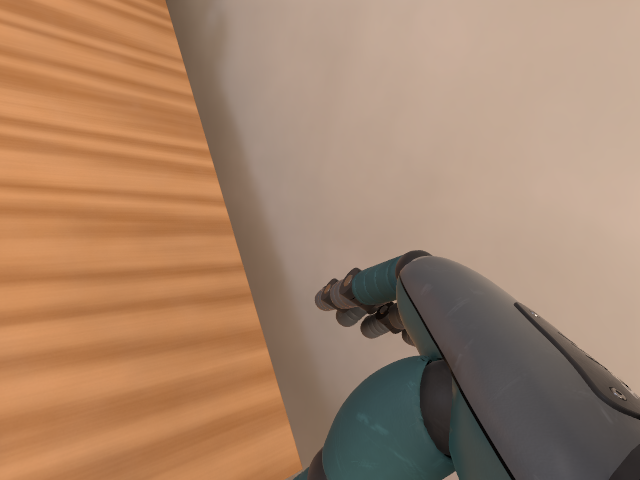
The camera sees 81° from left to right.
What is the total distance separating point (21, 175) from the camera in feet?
1.319

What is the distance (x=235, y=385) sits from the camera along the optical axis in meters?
0.426

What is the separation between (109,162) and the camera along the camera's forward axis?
0.470m

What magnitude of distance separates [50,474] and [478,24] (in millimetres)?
553

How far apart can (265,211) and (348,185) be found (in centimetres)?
20.6

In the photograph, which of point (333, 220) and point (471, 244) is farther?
point (333, 220)

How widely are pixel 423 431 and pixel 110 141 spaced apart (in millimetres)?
526

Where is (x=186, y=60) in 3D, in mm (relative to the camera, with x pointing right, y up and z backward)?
(-321, 432, -897)

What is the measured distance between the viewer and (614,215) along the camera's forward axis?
0.951 feet

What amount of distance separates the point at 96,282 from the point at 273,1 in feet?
1.713

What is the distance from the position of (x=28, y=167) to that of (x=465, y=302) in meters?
0.484

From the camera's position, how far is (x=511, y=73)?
0.344 metres

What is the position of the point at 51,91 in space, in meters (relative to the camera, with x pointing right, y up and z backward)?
(-0.339, 0.188, -0.471)

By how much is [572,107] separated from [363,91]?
243 mm

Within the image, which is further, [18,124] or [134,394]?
[18,124]

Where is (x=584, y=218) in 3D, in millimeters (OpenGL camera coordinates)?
(216, 18, -305)

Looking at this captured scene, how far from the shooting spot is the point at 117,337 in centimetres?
38.0

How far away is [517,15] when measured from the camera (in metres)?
0.338

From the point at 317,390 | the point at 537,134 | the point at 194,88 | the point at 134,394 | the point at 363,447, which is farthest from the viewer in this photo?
the point at 194,88

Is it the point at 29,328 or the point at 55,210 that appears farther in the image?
the point at 55,210

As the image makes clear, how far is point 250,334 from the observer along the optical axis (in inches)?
18.41

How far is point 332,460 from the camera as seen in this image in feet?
0.339

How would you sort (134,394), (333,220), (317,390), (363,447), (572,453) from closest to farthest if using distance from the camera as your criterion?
1. (572,453)
2. (363,447)
3. (134,394)
4. (333,220)
5. (317,390)
